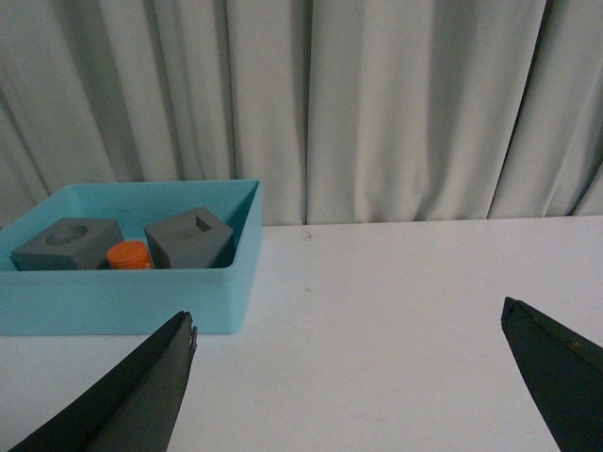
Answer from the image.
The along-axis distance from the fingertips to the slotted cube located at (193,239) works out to 33.5 cm.
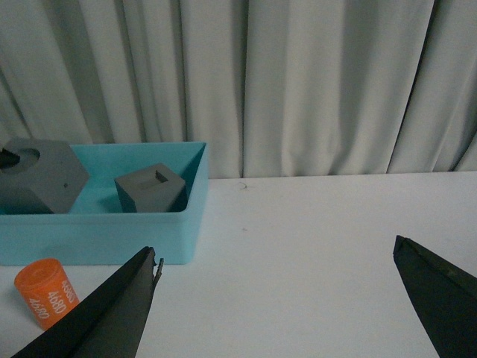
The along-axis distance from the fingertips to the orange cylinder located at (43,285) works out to 14.7 cm.
